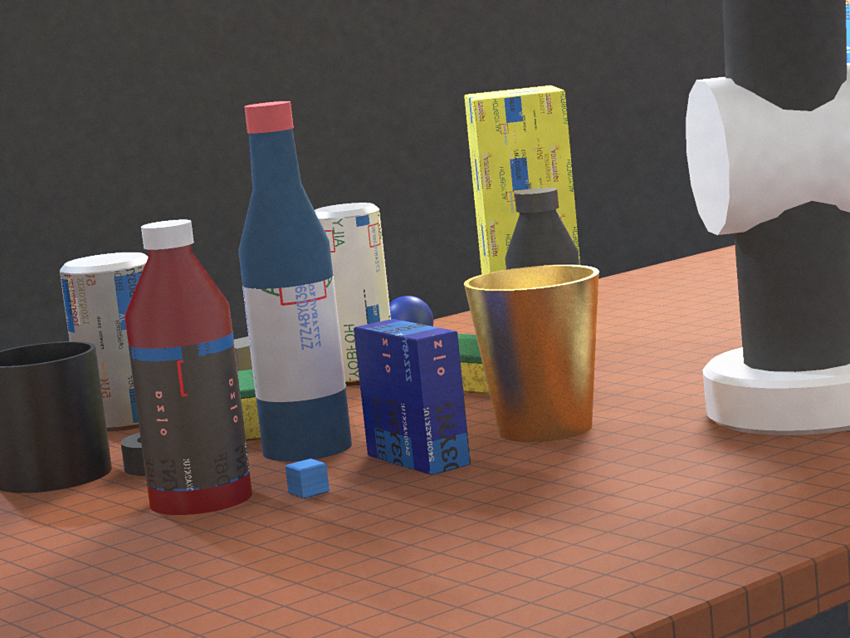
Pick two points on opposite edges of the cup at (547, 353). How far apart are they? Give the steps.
True span: about 7.4 cm
Edge pixels: (480, 353), (594, 353)
Span in the image = 594 - 480 = 114 px
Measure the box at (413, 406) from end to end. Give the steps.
True span: about 9.5 cm
Edge pixels: (404, 322), (420, 471)
Span in the image = sqrt((420 - 404)^2 + (471 - 322)^2) = 150 px
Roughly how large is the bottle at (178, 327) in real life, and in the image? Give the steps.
True span: about 17.6 cm
Edge pixels: (165, 221), (202, 512)
Span in the image = sqrt((202 - 165)^2 + (512 - 221)^2) = 293 px
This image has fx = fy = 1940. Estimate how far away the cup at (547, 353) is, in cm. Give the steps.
Depth = focal length * true span / span in the image = 1940 * 7.4 / 114 = 125.9 cm
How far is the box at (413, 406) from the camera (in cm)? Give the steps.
Depth = focal length * true span / span in the image = 1940 * 9.5 / 150 = 122.9 cm
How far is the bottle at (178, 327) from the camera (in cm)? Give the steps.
Depth = focal length * true span / span in the image = 1940 * 17.6 / 293 = 116.5 cm
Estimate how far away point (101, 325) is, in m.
1.39
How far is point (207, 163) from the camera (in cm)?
193.7
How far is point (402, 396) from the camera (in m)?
1.21
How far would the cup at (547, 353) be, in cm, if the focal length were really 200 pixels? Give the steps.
Depth = focal length * true span / span in the image = 200 * 7.4 / 114 = 13.0 cm
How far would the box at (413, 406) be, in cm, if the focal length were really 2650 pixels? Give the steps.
Depth = focal length * true span / span in the image = 2650 * 9.5 / 150 = 167.8 cm
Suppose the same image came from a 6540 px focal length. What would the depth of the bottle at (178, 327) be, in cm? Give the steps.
Depth = focal length * true span / span in the image = 6540 * 17.6 / 293 = 392.8 cm
